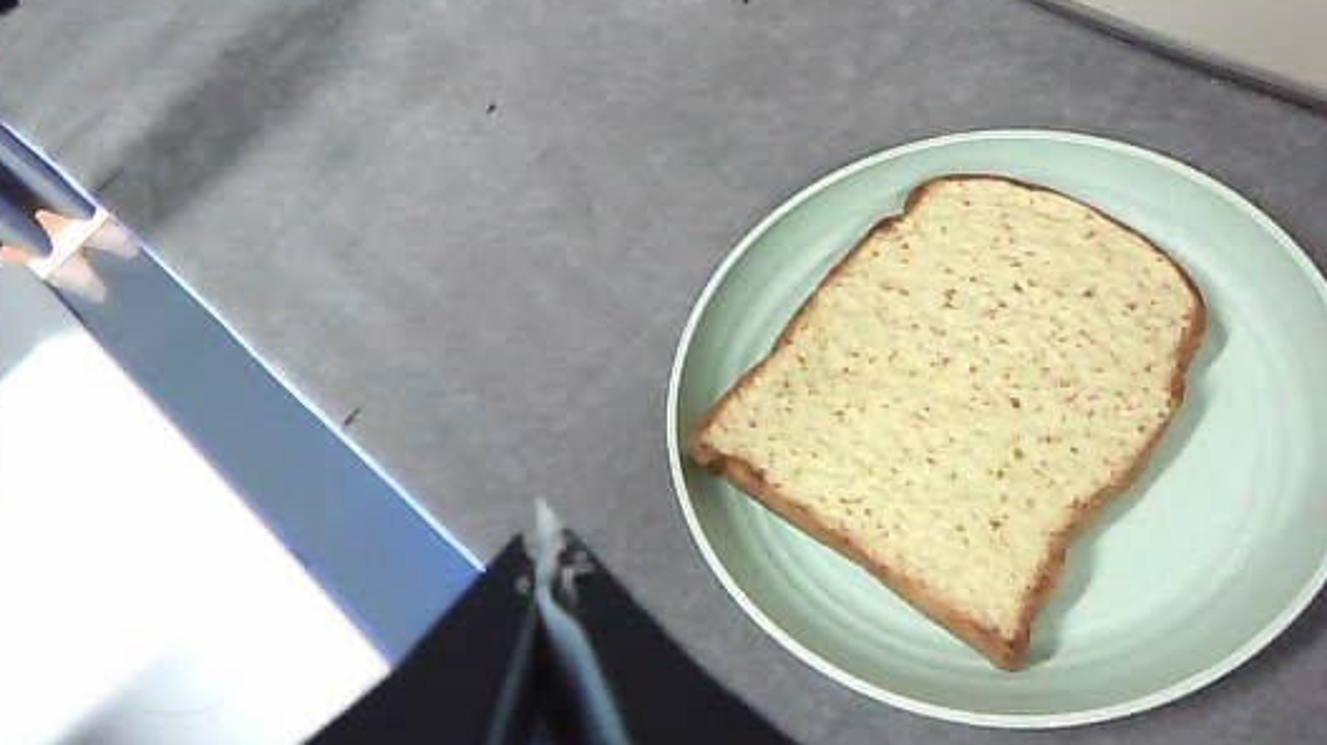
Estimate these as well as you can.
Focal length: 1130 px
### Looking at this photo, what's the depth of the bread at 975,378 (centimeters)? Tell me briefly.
Looking through the camera, the bread at 975,378 is about 35.5 centimeters away.

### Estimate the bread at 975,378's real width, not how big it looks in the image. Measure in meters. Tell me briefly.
A gripper closing on the bread at 975,378 needs an opening of about 0.110 meters.

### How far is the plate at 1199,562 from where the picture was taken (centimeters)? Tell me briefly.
The plate at 1199,562 appears at a camera distance of 32.8 centimeters.

